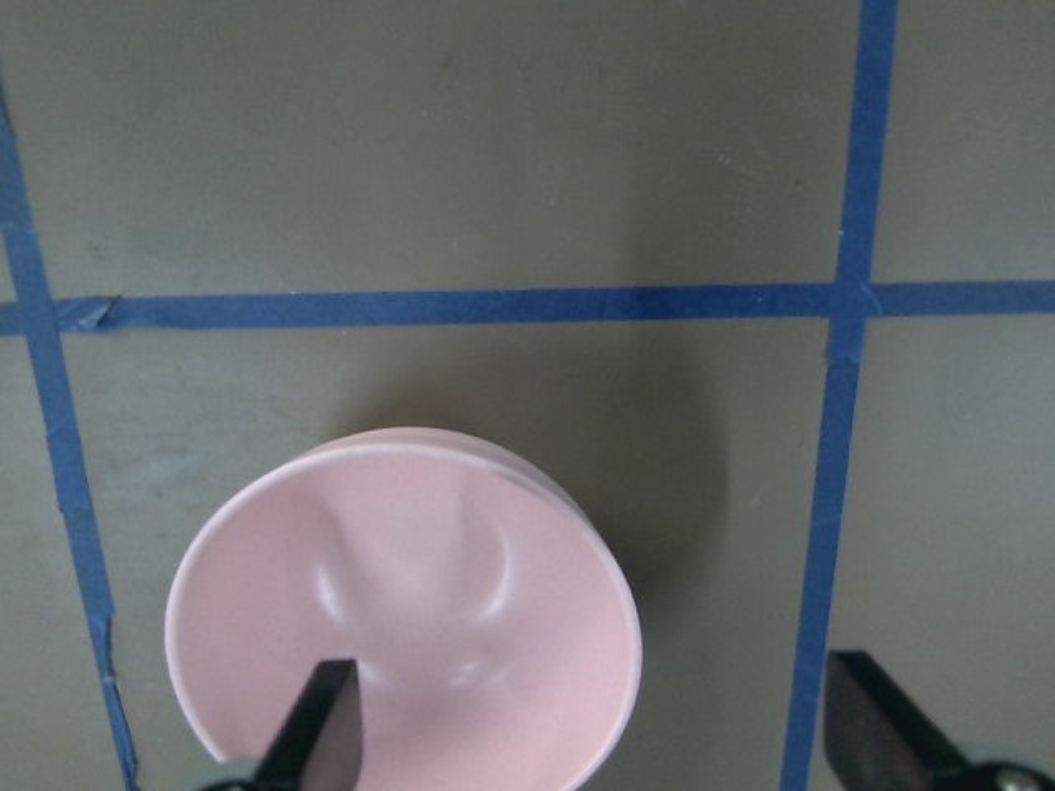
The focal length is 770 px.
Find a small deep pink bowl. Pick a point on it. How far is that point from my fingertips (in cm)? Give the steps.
Where the fingertips would meet: at (587, 673), depth ≈ 16.0 cm
Small deep pink bowl: at (419, 552), depth ≈ 24.2 cm
Forward = object depth - fingertip depth = 24.2 - 16.0 = 8.2 cm
Right of the fingertips ≈ -4.7 cm
Down from the fingertips ≈ -0.9 cm
Straight-line distance = √(forward² + right² + down²) = √(8.2² + (-4.7)² + (-0.9)²) = 9.5 cm
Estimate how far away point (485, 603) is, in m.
0.25
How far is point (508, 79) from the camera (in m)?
0.20
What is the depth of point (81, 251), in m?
0.21
